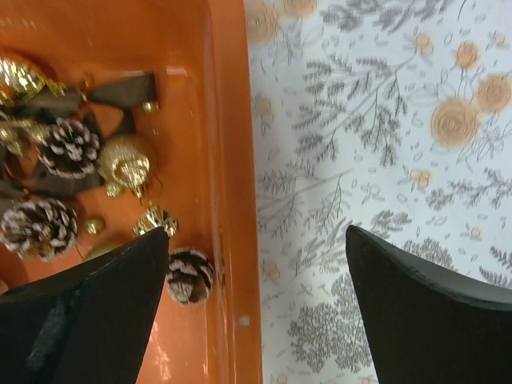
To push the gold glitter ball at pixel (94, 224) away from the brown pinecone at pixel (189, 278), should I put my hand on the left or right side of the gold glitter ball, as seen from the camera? Right.
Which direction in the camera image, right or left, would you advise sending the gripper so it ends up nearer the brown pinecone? Left.
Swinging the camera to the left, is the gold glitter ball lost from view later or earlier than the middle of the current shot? Later.
